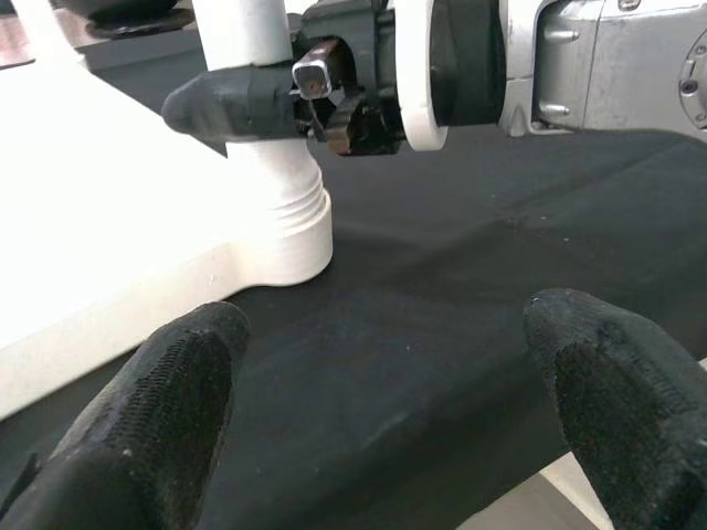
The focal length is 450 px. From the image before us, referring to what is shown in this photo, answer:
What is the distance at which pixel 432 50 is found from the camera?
6.00 inches

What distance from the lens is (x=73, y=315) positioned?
20.5 centimetres

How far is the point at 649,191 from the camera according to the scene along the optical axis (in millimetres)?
330

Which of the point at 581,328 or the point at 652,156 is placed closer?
the point at 581,328

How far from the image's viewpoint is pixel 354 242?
0.967 feet

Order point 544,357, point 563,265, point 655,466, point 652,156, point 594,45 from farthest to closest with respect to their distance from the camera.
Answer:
point 652,156, point 563,265, point 594,45, point 544,357, point 655,466

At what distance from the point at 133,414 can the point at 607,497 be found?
73mm

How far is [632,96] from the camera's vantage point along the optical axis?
145mm

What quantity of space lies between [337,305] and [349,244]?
0.053 m

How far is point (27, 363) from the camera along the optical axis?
0.201m

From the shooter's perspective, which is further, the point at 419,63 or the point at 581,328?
the point at 419,63

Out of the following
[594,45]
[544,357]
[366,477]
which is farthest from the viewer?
[366,477]

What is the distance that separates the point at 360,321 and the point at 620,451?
0.596 ft

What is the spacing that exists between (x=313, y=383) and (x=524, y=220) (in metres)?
0.187

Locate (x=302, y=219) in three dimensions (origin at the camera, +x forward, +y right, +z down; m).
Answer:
(0.243, -0.030, -0.024)

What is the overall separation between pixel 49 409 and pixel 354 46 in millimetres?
205

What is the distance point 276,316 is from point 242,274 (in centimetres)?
3.2

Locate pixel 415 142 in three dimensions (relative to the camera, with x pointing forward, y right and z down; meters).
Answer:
(0.169, 0.022, -0.045)

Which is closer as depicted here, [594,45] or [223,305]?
[223,305]

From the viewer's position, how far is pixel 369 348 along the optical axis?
0.766 feet

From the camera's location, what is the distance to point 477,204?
1.074ft

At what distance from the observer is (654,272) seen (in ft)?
0.875

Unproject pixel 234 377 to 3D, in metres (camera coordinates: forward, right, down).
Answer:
(0.091, -0.025, 0.023)
